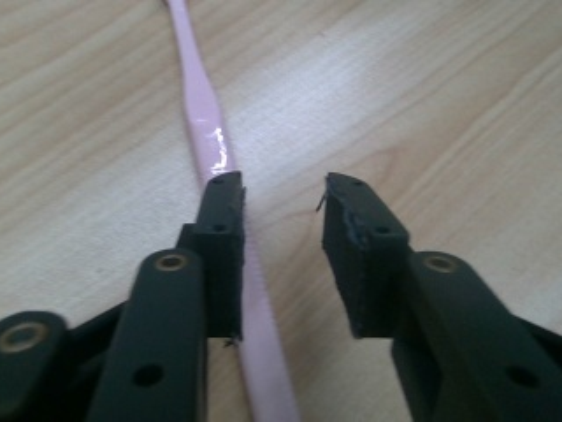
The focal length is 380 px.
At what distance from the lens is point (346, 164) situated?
13.8cm

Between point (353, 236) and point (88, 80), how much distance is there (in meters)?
0.108

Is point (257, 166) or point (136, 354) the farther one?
point (257, 166)

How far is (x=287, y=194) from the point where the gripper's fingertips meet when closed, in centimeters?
2.1

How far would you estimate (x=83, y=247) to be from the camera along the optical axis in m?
0.116

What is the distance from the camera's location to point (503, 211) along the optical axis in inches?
5.68

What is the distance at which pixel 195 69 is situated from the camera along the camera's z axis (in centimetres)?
13.8

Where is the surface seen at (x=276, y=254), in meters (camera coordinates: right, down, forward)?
(-0.002, 0.014, 0.126)

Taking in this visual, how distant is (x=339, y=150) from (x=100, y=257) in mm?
89

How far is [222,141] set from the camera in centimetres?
13.2

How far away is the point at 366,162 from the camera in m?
0.140

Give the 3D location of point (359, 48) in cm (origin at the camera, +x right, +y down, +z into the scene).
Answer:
(3.1, -6.4, 15.3)

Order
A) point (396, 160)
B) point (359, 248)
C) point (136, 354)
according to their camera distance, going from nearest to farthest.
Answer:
point (136, 354), point (359, 248), point (396, 160)

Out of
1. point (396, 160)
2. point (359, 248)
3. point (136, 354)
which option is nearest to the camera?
point (136, 354)

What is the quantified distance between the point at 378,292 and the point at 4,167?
0.120 meters

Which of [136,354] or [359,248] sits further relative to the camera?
[359,248]

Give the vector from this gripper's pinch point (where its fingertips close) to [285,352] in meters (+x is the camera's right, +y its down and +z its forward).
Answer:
(-0.002, 0.042, 0.006)

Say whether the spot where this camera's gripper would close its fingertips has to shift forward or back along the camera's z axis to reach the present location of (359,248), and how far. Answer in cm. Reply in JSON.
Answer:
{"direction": "back", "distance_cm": 3.2}

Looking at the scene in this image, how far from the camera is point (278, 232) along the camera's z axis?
0.128 m

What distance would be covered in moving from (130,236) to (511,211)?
5.35 inches

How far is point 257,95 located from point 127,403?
115 millimetres

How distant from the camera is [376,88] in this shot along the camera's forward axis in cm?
14.9

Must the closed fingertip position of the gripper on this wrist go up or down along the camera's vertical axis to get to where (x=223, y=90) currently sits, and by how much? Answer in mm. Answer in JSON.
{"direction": "up", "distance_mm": 46}

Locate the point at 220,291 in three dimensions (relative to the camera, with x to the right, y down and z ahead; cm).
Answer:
(-1.3, 1.7, 7.9)

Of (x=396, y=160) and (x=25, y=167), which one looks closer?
(x=25, y=167)

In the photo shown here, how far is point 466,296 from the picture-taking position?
0.067 metres

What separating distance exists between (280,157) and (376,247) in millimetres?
66
